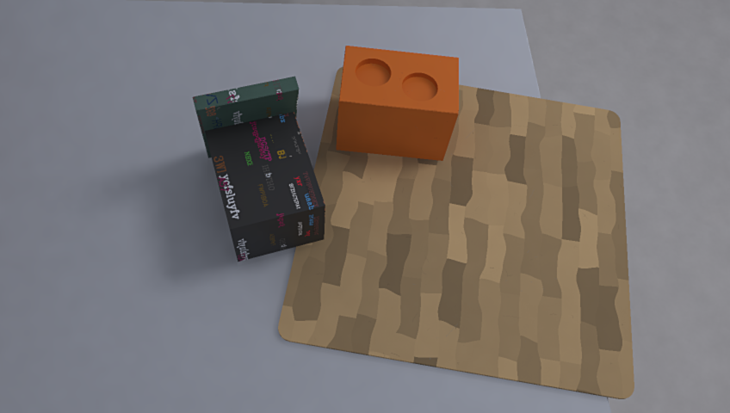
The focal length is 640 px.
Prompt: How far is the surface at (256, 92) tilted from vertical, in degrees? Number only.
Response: 76

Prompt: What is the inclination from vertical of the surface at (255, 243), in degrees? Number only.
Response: 0

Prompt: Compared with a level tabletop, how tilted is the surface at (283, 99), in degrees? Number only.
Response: 77

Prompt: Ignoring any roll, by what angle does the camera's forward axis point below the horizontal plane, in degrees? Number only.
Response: 61

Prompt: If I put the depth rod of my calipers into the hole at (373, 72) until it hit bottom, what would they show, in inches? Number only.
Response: 0.3

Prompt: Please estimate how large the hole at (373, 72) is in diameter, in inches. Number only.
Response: 1.3

